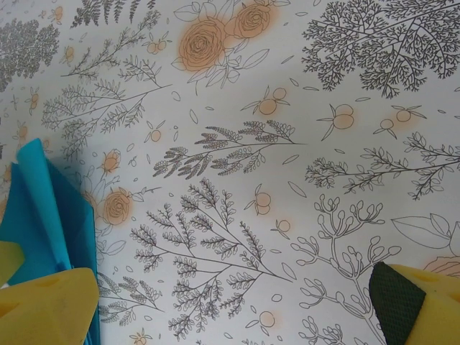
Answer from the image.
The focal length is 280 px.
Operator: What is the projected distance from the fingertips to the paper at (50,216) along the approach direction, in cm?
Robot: Roughly 10.8 centimeters ahead of the tips.
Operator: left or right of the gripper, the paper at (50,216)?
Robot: Left, that's it.
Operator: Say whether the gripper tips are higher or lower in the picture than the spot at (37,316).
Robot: The gripper tips are higher in the picture.
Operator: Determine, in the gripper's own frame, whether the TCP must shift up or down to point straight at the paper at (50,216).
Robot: Shift down.
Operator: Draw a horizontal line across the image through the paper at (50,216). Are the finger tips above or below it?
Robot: The finger tips appear below the paper at (50,216) in the image.
